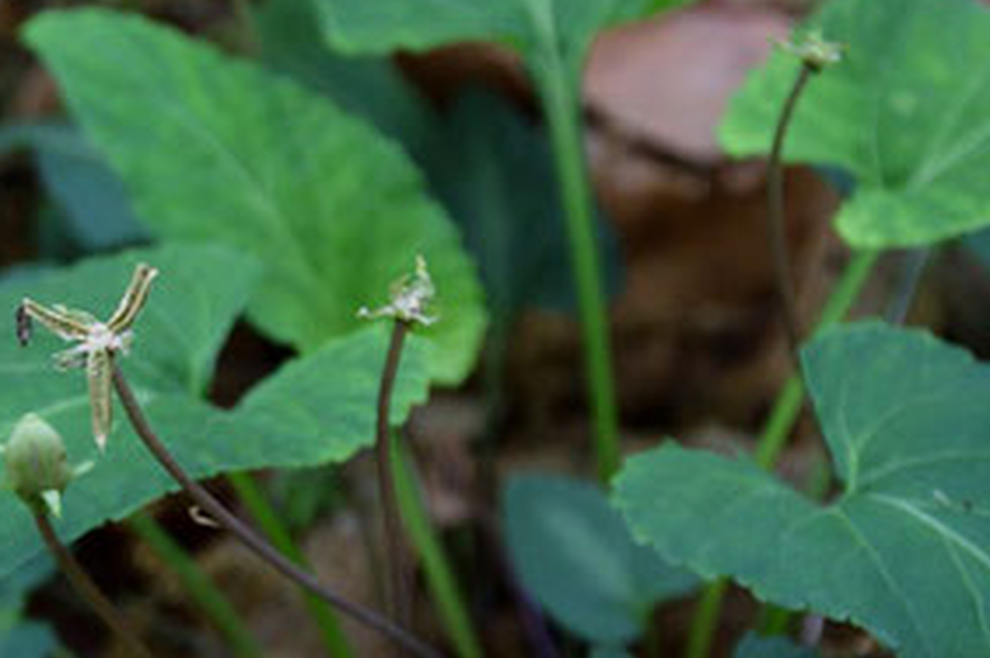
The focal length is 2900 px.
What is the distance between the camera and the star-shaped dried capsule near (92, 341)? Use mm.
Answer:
226 millimeters
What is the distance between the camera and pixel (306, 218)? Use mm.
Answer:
298 millimeters
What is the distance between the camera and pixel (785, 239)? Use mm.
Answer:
355 millimeters
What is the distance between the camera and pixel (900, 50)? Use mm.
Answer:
291 millimeters
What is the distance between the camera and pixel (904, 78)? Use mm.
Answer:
289 millimeters
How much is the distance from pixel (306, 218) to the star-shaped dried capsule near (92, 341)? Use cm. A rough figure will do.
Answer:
8 centimeters
